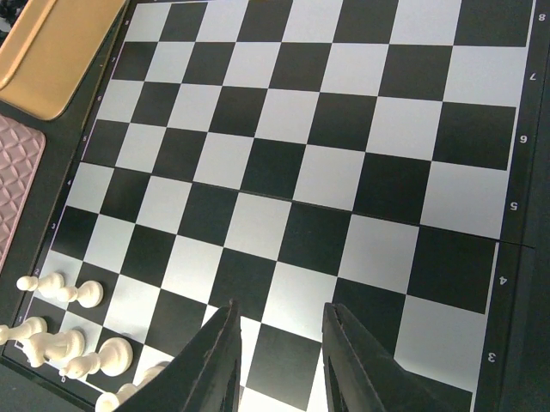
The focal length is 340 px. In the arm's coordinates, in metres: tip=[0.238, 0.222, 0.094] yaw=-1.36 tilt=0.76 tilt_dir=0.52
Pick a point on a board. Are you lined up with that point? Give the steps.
Board: pixel (287, 156)
Spot straight below the gripper: (322, 313)
Error right in the picture ≈ -0.015 m
Error up in the picture ≈ 0.082 m
Picture right, in the arm's axes = (cos(yaw), sin(yaw)) = (cos(-1.36), sin(-1.36)) = (0.209, -0.978)
Picture up, in the arm's axes = (-sin(yaw), cos(yaw)) = (0.978, 0.209)
Move = error right × picture right + error up × picture up = -0.015 × (0.209, -0.978) + 0.082 × (0.978, 0.209) = (0.077, 0.032) m
New position = tip + move = (0.238, 0.222) + (0.077, 0.032) = (0.315, 0.254) m
Distance to move = √(0.077² + 0.032²) = 0.083 m
Lined up (within 0.02 m)? 0.083 ≥ 0.02, so no
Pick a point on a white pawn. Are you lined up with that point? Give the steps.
White pawn: pixel (113, 358)
Spot straight below the gripper: (322, 313)
Error right in the picture ≈ -0.112 m
Error up in the picture ≈ -0.024 m
Picture right, in the arm's axes = (cos(yaw), sin(yaw)) = (cos(-1.36), sin(-1.36)) = (0.209, -0.978)
Picture up, in the arm's axes = (-sin(yaw), cos(yaw)) = (0.978, 0.209)
Move = error right × picture right + error up × picture up = -0.112 × (0.209, -0.978) + (-0.024) × (0.978, 0.209) = (-0.047, 0.105) m
New position = tip + move = (0.238, 0.222) + (-0.047, 0.105) = (0.191, 0.327) m
Distance to move = √((-0.047)² + 0.105²) = 0.115 m
Lined up (within 0.02 m)? 0.115 ≥ 0.02, so no
